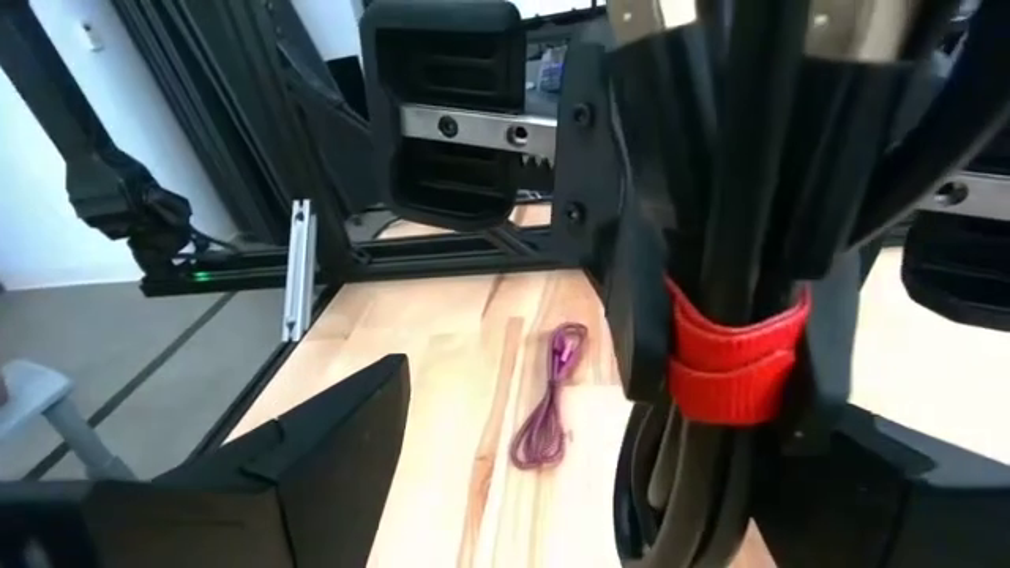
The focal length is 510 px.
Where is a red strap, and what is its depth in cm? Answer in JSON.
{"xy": [731, 365], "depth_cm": 6.6}
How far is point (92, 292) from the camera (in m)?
2.59
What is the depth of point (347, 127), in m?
0.49
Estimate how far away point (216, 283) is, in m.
0.63
